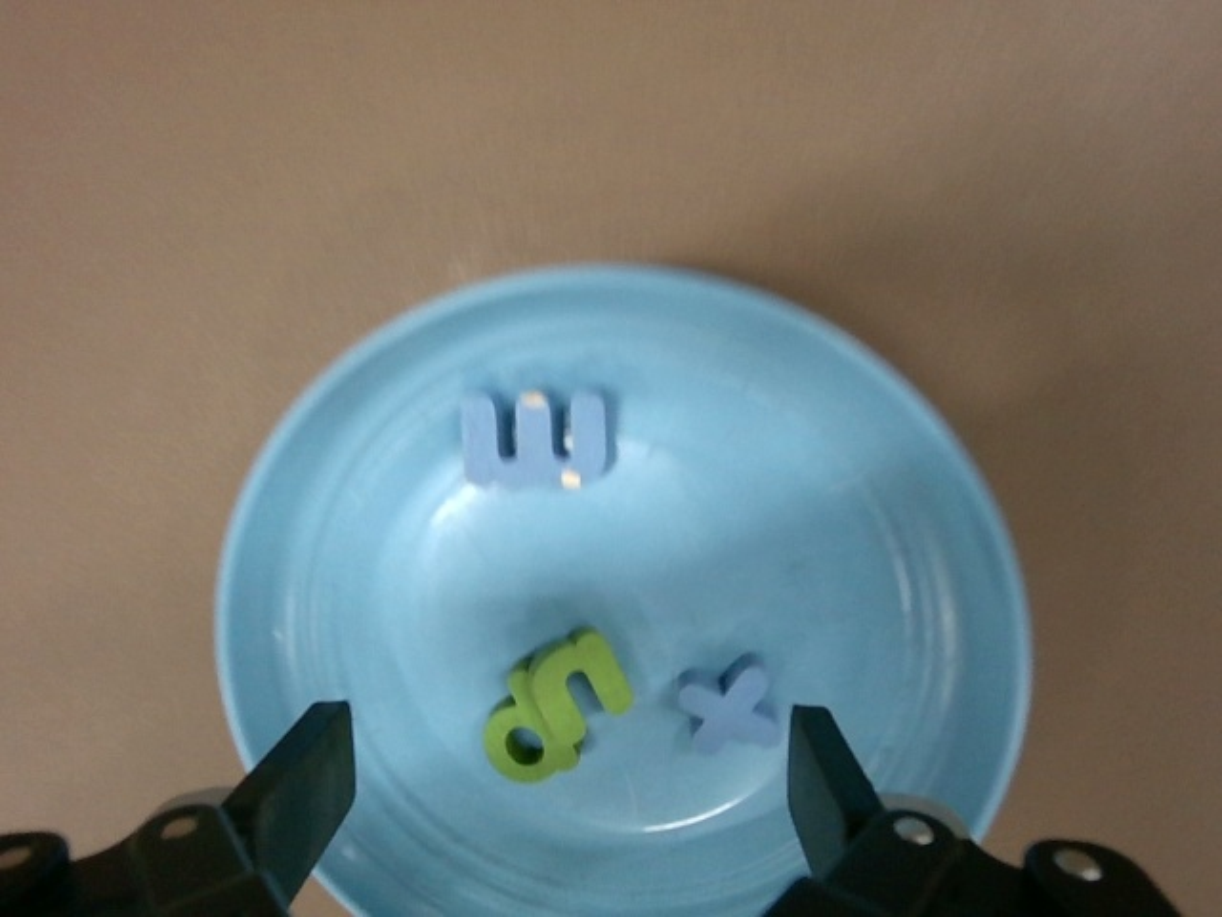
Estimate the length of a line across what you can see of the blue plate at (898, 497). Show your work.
True size ≈ 19.2 cm
Edge pixels: (218, 592), (1024, 592)
Size in the image = 1024 − 218 = 806 px
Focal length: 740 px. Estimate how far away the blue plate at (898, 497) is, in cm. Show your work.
Depth = focal length × true size / size in the image = 740 × 19.2 / 806 = 17.6 cm
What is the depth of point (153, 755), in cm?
23.0
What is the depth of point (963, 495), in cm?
16.5
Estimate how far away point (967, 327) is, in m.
0.181
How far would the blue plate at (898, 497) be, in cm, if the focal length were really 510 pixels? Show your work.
Depth = focal length × true size / size in the image = 510 × 19.2 / 806 = 12.1 cm
